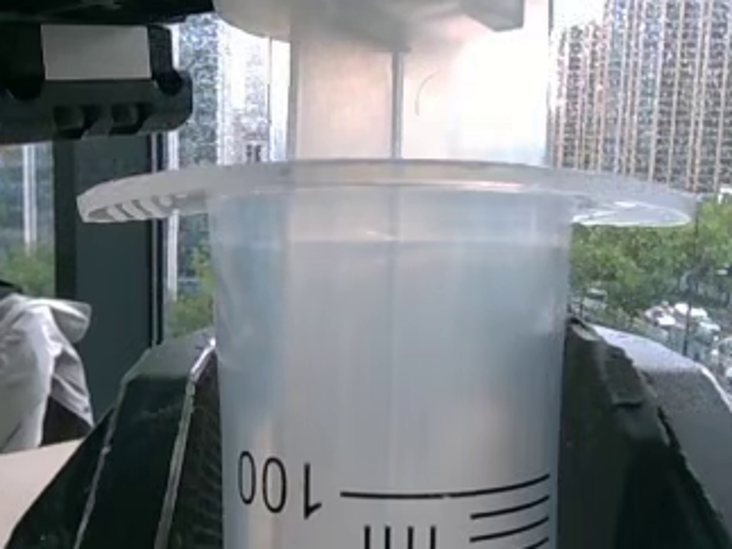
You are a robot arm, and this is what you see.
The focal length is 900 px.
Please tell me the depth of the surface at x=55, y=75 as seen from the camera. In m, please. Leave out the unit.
0.108
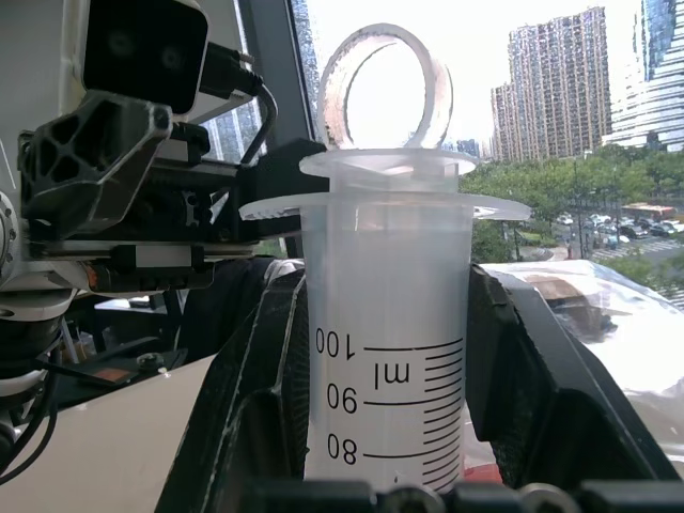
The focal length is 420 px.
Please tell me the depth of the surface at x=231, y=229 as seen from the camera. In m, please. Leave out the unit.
0.158
